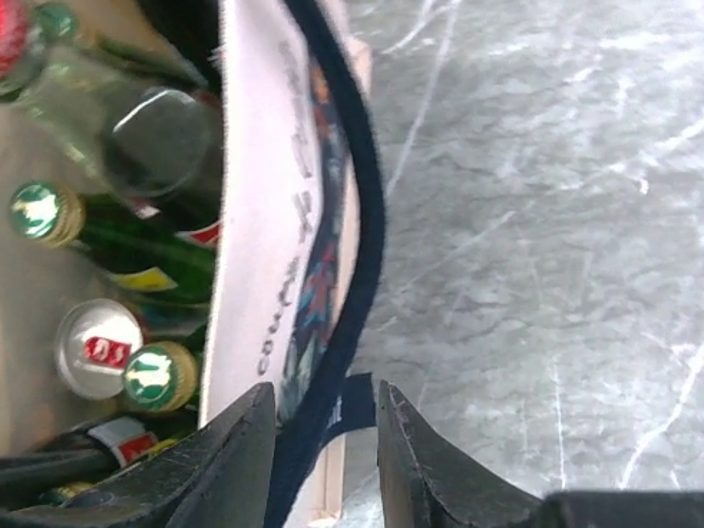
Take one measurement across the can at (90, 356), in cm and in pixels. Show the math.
Physical span ≈ 5.3 cm
Endpoints: (74, 392), (116, 302)
Span in pixels = √((116 − 74)² + (392 − 302)²) = 99 px
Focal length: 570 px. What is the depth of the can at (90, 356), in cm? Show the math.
Distance from the camera = focal length × physical span ÷ span in pixels = 570 × 5.3 ÷ 99 = 30.5 cm
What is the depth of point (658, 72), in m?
0.361
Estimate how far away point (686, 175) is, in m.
0.357
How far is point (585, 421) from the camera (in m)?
0.368
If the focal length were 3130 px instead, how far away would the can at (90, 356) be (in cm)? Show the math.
Distance from the camera = focal length × physical span ÷ span in pixels = 3130 × 5.3 ÷ 99 = 167.6 cm
